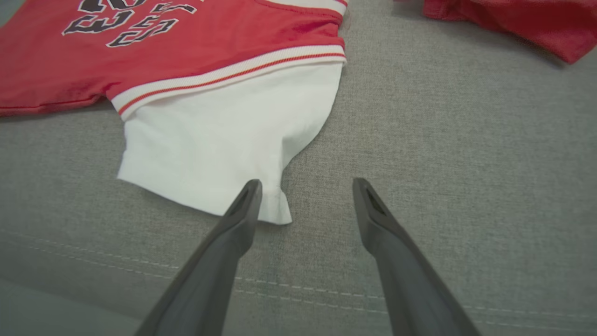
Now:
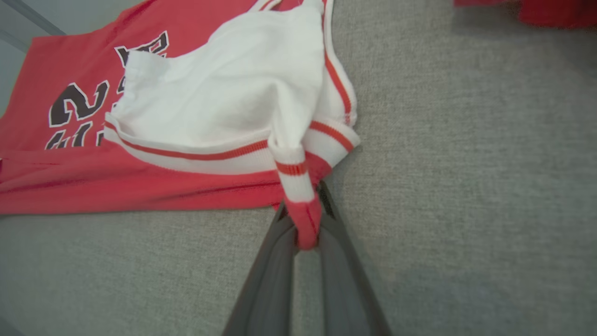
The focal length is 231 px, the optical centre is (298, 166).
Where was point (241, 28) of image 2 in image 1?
out of view
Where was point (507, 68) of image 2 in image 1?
[416, 30]
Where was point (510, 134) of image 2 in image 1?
[416, 51]
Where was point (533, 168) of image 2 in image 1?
[427, 63]
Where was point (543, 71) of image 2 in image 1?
[432, 33]
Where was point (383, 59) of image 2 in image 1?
[356, 19]
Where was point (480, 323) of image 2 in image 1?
[405, 118]
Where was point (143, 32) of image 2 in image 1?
out of view
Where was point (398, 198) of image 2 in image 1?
[363, 70]
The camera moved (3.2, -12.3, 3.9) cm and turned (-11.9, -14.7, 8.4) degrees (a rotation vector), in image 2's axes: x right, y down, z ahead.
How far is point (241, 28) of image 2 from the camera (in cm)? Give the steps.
In image 1: out of view, so can't triangulate
Estimated depth ≈ 13.0 cm
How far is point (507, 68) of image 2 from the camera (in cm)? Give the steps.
In image 1: (416, 30)
Lens distortion: too large to triangulate
Estimated depth ≈ 9.4 cm
